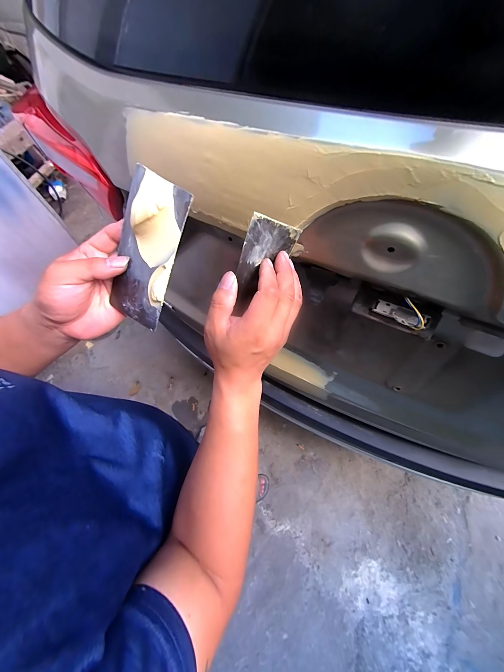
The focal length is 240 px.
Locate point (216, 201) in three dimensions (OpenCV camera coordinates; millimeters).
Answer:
(-40, -150, 272)

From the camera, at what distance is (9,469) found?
18.3cm

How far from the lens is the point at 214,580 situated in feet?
0.735

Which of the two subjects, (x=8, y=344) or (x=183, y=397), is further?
(x=183, y=397)

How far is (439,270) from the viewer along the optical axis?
218mm

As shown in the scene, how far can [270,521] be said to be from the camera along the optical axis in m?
1.087

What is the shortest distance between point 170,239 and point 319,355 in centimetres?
33.2

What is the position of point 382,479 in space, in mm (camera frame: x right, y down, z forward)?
(612, 675, 1144)

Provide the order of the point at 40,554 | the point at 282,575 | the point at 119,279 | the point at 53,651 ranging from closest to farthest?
the point at 53,651
the point at 40,554
the point at 119,279
the point at 282,575

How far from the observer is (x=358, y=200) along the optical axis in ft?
0.695

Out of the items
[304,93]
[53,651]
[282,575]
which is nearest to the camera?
[53,651]

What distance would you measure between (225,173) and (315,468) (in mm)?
1268

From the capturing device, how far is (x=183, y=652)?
0.178 m

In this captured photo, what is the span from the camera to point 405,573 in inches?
38.64

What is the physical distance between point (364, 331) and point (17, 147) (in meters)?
2.622

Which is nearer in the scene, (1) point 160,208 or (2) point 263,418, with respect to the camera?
(1) point 160,208

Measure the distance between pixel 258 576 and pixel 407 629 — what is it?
585 mm

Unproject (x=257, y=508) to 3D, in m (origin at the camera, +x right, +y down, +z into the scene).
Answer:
(0.026, 0.790, 1.112)

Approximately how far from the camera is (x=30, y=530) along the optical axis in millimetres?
162

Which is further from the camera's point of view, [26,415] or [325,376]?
[325,376]

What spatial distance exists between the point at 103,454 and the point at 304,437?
3.716 feet

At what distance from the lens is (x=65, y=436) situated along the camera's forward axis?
0.252 metres

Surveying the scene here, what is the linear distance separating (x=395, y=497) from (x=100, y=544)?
4.366 ft
